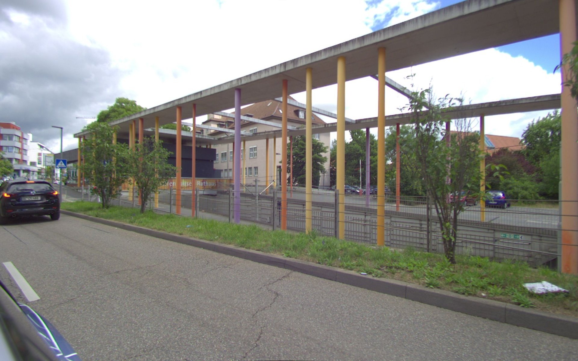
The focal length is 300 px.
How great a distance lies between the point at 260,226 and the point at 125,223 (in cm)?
715

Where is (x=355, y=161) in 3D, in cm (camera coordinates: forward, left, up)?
(5555, -1318, 322)

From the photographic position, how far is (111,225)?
10.3m

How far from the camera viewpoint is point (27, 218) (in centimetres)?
1101

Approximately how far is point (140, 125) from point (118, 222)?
13904mm

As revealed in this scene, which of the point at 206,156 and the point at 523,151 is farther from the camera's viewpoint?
the point at 523,151

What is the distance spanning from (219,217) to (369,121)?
40.1 ft

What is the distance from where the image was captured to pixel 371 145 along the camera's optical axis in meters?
56.6

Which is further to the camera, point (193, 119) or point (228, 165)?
point (228, 165)

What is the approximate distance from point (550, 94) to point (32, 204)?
75.7 feet

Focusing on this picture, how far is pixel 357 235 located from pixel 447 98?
60.3ft

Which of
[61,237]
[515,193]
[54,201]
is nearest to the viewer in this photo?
[61,237]

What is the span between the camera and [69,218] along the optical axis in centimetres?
1363

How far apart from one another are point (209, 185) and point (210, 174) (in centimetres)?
316

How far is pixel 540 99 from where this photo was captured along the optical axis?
14.9 meters

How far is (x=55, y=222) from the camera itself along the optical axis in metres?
11.9

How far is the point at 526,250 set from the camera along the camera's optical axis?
50.5 ft

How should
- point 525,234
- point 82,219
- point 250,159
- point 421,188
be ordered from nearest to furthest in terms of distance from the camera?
1. point 82,219
2. point 525,234
3. point 421,188
4. point 250,159

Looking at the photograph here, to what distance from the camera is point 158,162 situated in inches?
461

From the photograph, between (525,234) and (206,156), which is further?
(206,156)

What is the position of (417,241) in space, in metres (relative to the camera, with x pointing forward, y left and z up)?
(19.05, -8.40, -3.81)

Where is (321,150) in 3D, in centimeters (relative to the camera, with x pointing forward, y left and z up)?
(3962, -495, 372)

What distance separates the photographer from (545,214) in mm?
4310
